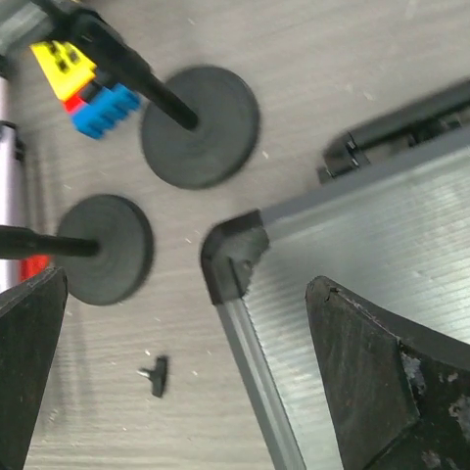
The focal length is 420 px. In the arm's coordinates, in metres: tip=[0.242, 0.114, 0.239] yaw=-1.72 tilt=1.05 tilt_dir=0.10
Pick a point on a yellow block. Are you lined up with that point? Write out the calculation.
Yellow block: at (67, 66)
Where the gripper would land if it went straight down: (262, 285)
Gap right in the image ≈ -0.205 m
Gap up in the image ≈ 0.211 m
Image right, in the arm's axes = (cos(yaw), sin(yaw)) = (cos(-1.72), sin(-1.72)) = (-0.149, -0.989)
Image up, in the arm's axes = (-sin(yaw), cos(yaw)) = (0.989, -0.149)
Move = gap right · image right + gap up · image up = -0.205 · (-0.149, -0.989) + 0.211 · (0.989, -0.149) = (0.239, 0.171) m
New position = tip + move = (0.242, 0.114) + (0.239, 0.171) = (0.481, 0.285) m
Length of the move = √(0.239² + 0.171²) = 0.294 m
Lined up (within 0.02 m)? 0.294 ≥ 0.02, so no
